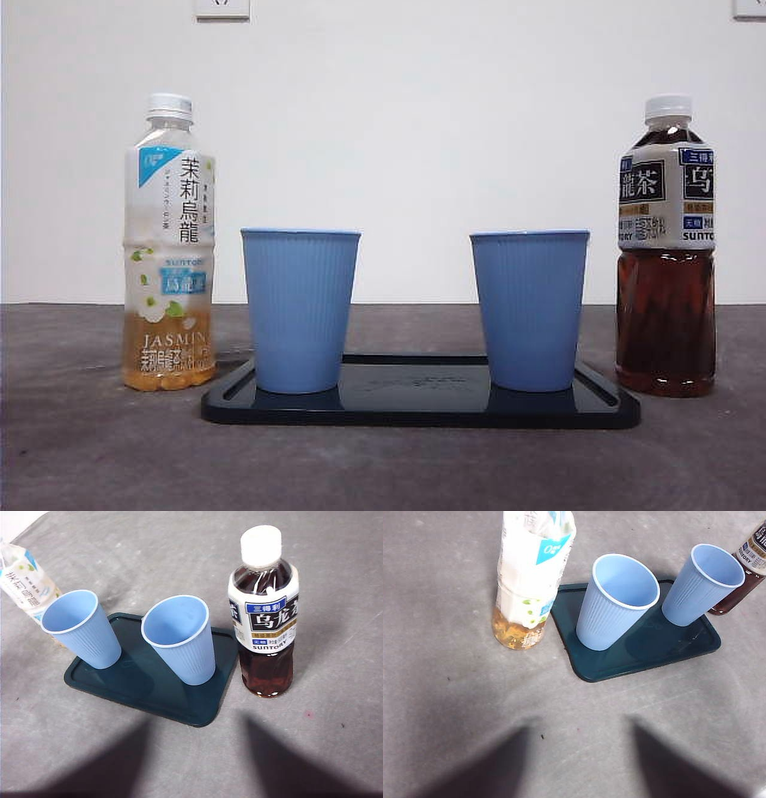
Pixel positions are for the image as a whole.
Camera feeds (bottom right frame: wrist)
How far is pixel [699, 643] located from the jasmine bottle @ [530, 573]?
31.9 centimeters
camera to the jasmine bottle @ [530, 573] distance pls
25.8 centimeters
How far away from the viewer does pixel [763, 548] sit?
39.0 centimeters
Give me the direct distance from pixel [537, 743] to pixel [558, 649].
12.7 centimeters
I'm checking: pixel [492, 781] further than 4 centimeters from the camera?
Yep
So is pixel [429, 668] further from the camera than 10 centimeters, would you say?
Yep
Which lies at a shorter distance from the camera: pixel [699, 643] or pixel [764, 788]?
Pixel [764, 788]
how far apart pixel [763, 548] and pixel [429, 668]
45.7 centimeters
